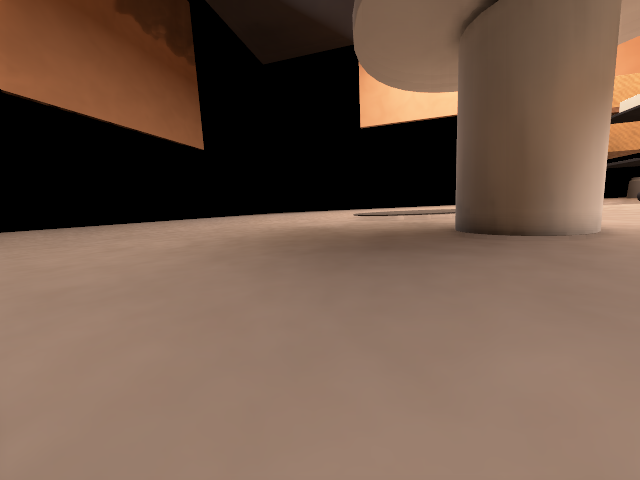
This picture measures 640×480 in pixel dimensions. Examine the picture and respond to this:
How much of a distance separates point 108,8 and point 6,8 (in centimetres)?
149.2

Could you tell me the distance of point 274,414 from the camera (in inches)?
3.50

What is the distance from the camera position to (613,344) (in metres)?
0.121

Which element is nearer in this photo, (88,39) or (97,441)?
(97,441)

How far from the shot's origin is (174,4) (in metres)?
5.273

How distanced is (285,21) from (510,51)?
16.986ft

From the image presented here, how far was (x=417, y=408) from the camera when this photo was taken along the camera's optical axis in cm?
8.8

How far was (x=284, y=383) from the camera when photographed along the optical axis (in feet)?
0.343

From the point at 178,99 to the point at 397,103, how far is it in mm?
4514

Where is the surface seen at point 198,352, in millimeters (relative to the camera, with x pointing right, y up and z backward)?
(-63, -59, -131)

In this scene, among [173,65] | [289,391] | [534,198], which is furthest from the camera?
[173,65]

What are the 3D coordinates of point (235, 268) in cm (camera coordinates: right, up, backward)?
(-10.8, -3.7, -32.3)

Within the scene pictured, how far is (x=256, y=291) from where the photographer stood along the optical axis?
22.6 centimetres

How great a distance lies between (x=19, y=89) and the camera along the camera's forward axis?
304.1cm

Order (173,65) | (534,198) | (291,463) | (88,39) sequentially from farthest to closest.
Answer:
(173,65)
(88,39)
(534,198)
(291,463)

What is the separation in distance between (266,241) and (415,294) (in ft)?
1.456

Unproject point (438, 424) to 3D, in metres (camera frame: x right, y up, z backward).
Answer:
(0.038, -0.060, -0.082)

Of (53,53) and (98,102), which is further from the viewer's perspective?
(98,102)

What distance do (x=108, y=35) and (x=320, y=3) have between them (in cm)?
341.3

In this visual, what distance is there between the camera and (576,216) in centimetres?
45.9

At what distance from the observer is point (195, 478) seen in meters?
0.069

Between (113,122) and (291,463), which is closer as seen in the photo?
(291,463)

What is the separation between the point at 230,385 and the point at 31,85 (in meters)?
5.090
